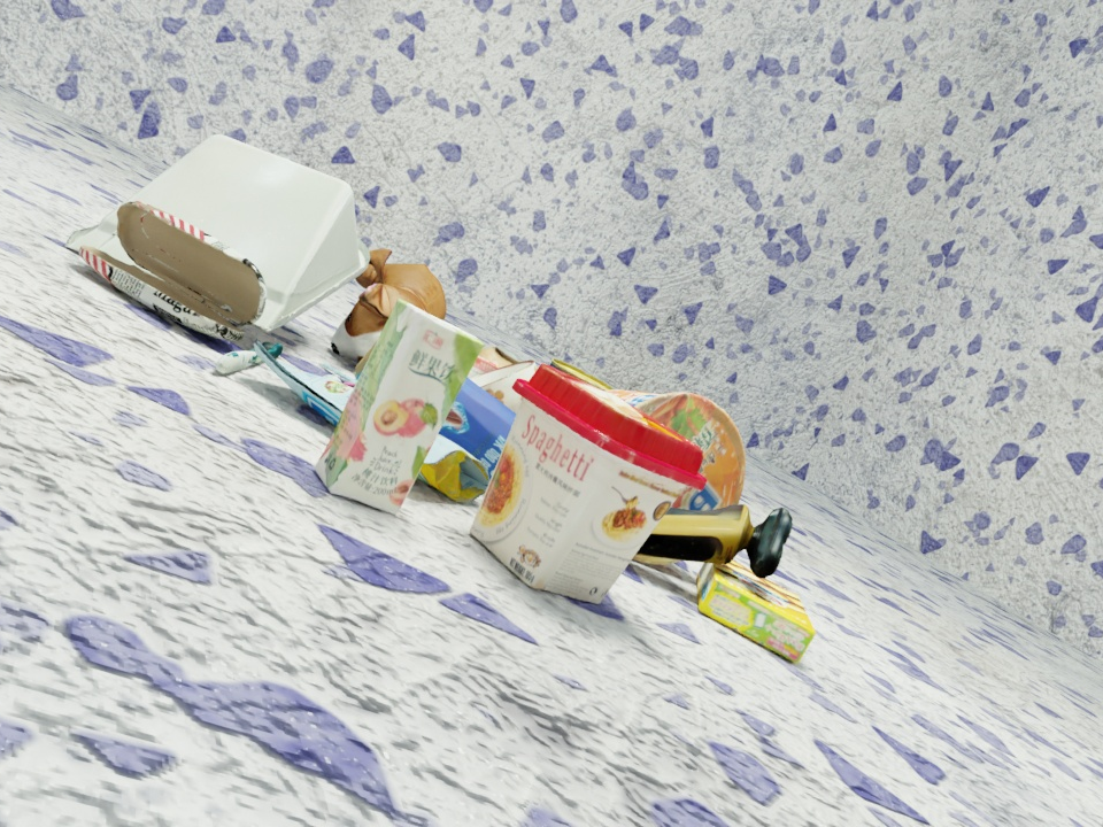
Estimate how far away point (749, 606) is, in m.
0.868
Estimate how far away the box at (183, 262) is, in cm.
88.5
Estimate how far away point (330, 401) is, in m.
0.781
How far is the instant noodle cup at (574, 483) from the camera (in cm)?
69.3
